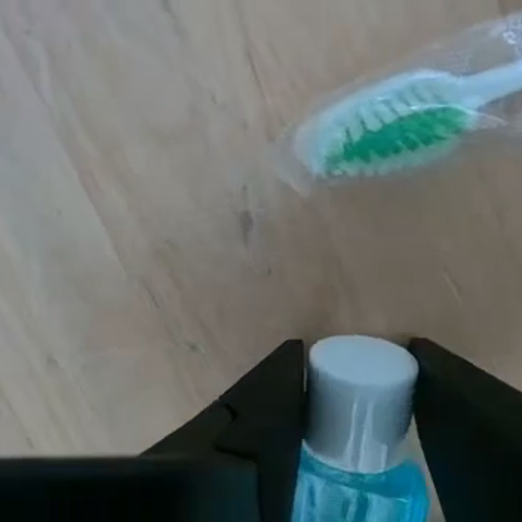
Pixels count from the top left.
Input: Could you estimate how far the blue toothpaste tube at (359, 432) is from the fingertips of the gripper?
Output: approximately 0.023 m
